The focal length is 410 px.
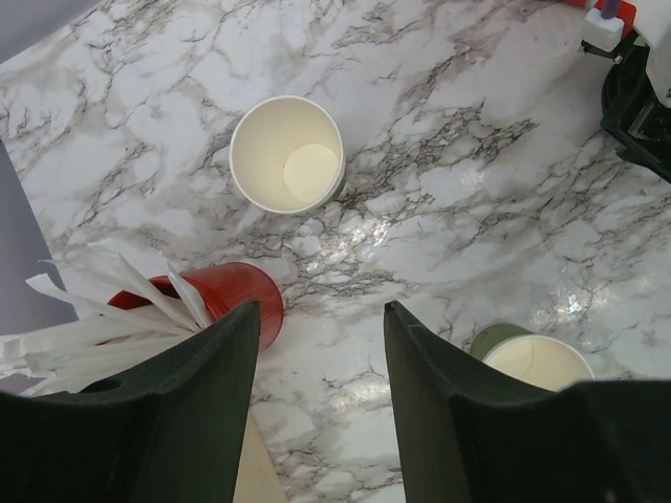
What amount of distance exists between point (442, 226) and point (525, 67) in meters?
0.174

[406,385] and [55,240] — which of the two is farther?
[55,240]

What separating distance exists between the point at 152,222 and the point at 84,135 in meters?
0.132

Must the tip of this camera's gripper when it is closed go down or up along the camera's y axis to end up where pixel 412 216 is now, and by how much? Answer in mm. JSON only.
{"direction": "up", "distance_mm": 60}

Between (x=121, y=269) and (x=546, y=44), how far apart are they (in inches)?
16.77

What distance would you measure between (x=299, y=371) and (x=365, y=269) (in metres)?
0.133

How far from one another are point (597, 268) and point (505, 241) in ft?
0.298

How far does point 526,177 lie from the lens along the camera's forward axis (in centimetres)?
40.4

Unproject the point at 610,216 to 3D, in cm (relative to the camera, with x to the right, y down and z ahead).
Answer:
(26.5, -3.9, 39.5)

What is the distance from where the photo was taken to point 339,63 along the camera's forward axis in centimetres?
42.5

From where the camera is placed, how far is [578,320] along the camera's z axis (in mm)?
404

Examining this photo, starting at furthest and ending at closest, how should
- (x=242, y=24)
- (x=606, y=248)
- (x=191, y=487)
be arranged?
(x=242, y=24) > (x=606, y=248) > (x=191, y=487)

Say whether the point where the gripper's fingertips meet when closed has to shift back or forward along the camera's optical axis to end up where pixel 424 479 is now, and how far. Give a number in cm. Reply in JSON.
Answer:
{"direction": "back", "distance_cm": 6.8}

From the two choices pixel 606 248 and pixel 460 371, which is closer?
pixel 460 371

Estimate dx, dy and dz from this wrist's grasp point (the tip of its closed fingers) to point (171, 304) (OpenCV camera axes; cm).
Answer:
(-11.8, 1.7, 15.6)

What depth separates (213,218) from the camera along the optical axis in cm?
45.3

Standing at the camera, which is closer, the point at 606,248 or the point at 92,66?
the point at 606,248

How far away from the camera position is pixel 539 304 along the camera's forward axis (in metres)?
0.409

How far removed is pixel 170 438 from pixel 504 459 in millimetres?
53

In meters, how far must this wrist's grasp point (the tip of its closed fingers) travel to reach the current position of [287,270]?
0.299

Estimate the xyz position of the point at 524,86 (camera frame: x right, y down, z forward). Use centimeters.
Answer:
(18.3, -16.7, 40.0)

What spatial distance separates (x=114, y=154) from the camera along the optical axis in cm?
46.6

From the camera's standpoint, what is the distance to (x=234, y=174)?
12.46 inches

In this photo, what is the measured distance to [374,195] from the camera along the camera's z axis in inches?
16.80

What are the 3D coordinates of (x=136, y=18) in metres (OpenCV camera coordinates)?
(-0.226, -0.267, 0.455)

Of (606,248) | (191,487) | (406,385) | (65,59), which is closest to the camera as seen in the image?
(191,487)

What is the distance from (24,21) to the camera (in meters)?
0.457
